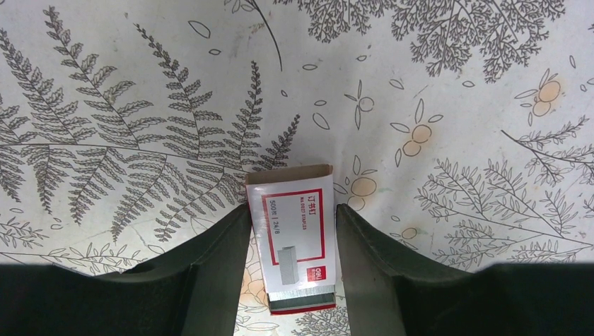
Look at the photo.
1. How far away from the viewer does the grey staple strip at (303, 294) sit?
0.163 m.
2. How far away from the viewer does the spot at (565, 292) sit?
0.032 m.
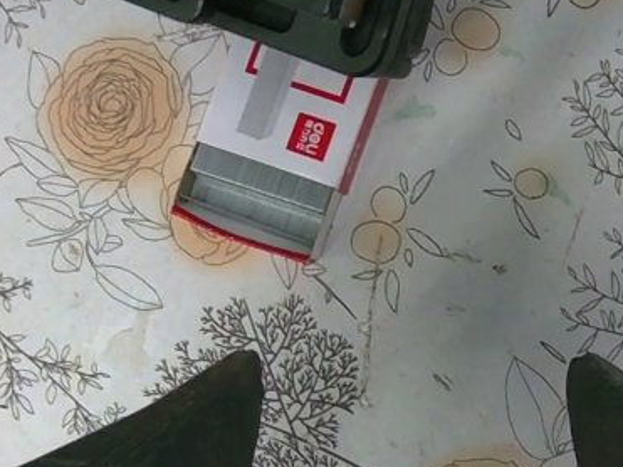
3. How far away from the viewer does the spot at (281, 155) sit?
0.183 m.
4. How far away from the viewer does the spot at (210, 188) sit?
0.186 m.
